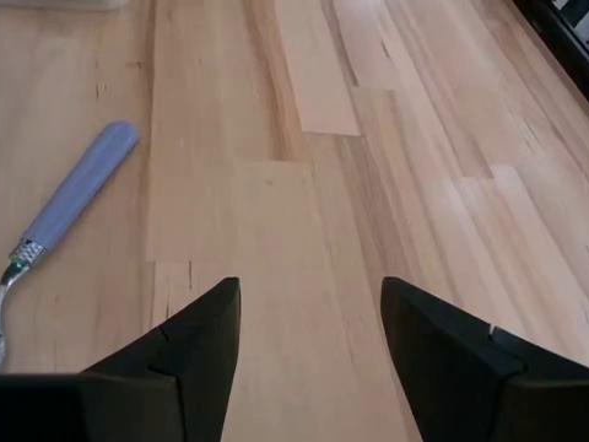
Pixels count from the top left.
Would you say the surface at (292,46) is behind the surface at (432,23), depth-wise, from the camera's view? nope
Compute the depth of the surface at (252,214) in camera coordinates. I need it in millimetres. 212
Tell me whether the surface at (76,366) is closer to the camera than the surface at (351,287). yep
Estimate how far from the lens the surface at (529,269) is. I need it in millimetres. 244
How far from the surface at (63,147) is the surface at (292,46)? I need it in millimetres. 183
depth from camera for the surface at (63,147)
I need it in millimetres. 203
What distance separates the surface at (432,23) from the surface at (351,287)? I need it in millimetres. 300
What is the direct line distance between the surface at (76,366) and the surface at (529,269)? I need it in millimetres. 248
